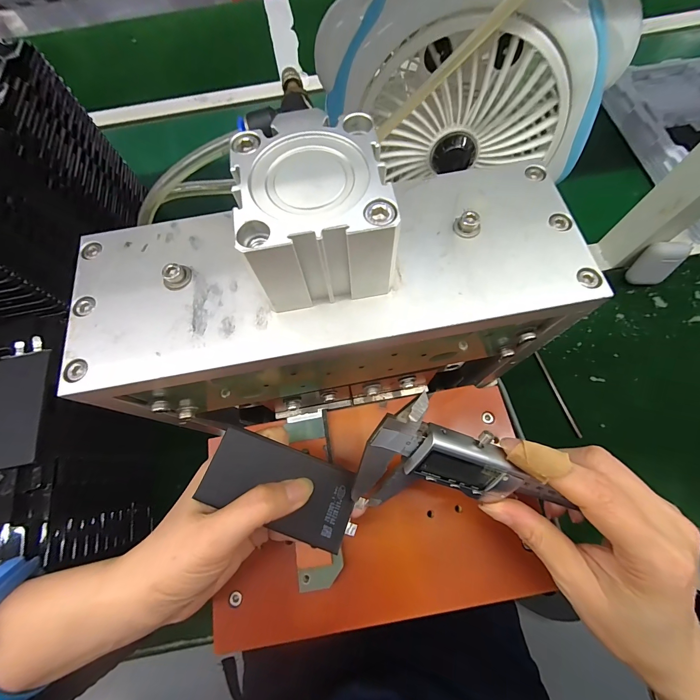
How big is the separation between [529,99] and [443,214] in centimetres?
21.5

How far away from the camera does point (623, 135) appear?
49.3 cm

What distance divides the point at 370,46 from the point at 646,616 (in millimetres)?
394

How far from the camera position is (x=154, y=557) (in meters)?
0.164

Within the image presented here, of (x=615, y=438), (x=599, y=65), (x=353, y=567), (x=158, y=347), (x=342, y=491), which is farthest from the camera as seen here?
(x=615, y=438)

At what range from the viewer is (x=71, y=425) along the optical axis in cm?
26.6

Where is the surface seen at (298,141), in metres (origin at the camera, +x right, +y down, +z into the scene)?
(-0.018, -0.074, 0.114)

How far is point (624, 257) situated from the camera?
390 millimetres

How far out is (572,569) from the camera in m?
0.166

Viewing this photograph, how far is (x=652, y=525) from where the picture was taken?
5.63 inches

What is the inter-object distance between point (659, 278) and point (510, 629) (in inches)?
18.73

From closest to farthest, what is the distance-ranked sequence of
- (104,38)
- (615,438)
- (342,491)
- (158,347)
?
1. (158,347)
2. (342,491)
3. (615,438)
4. (104,38)

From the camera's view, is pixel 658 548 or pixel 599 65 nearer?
pixel 658 548

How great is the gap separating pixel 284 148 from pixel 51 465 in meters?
0.278

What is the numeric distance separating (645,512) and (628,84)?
665mm

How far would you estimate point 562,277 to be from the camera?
5.34 inches

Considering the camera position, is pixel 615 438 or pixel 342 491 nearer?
pixel 342 491

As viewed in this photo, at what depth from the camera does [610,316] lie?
390 mm

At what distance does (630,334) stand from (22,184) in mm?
648

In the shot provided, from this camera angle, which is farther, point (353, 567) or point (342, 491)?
point (353, 567)

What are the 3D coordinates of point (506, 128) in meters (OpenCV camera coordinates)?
(0.139, -0.196, 0.286)

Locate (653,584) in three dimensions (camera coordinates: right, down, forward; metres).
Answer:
(0.131, 0.101, 0.139)

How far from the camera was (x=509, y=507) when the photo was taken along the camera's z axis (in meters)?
0.174
